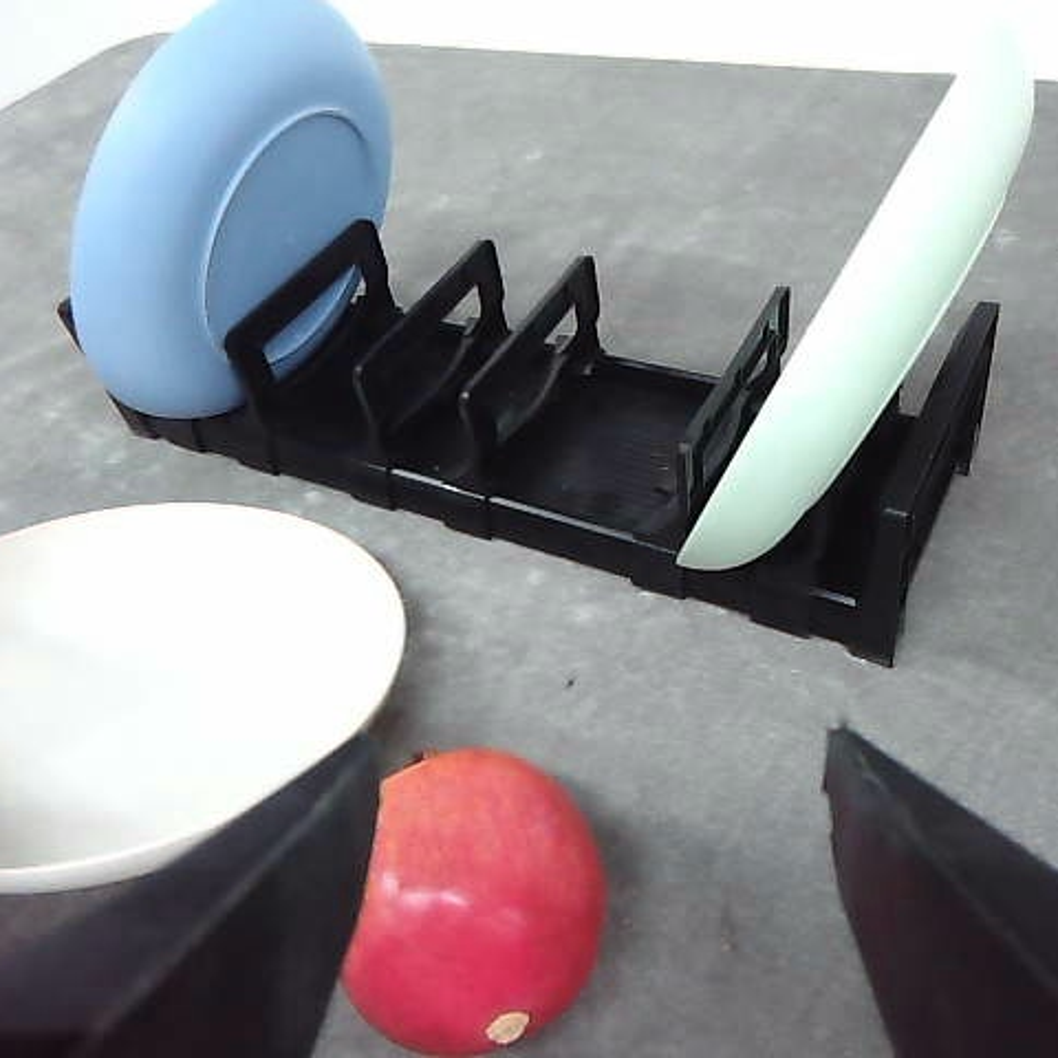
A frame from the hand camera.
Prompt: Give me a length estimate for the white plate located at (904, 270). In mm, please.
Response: 164

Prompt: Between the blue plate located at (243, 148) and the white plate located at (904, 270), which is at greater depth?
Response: blue plate

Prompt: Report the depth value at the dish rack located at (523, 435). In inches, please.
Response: 17.5

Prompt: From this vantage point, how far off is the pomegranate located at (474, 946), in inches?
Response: 9.9

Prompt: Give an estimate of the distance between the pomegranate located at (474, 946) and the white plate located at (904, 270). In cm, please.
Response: 20.0

